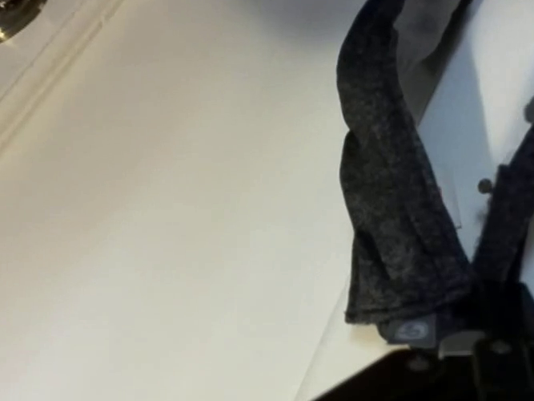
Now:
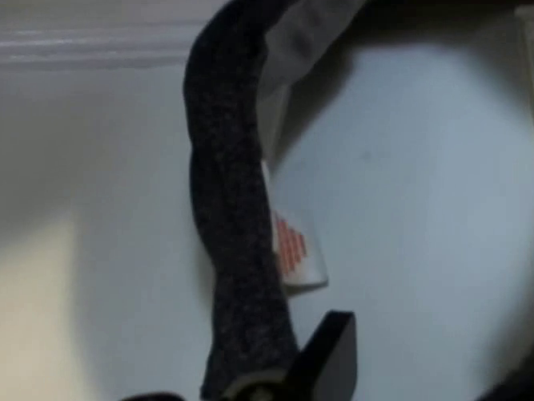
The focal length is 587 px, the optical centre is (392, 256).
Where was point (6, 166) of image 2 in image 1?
[278, 20]
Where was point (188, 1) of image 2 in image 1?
out of view
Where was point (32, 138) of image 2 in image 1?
out of view
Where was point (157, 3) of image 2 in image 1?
out of view
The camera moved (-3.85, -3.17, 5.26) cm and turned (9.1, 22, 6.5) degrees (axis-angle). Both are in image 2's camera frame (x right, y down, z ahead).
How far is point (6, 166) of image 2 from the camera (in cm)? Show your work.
Same point in image 1: (278, 20)
Lens distortion: small
Without the rotation = (278, 20) rotated by (-9.1, -22, -6.5) degrees = (-1, 122)
Shift in y = 122 - 166 = -44 px
Pixels from centre = 122 - 256 = -134 px
Depth = (focal length · move down - pixels from centre · move ahead) / shift = (587 · (-3.17) - (-134) · 5.26) / (-44) = (-1860.79 - (-704.84)) / (-44) = -1155.95 / (-44) = 26.3 cm
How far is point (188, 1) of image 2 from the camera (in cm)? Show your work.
Same point in image 1: out of view, so can't triangulate
Depth ≈ 31.2 cm
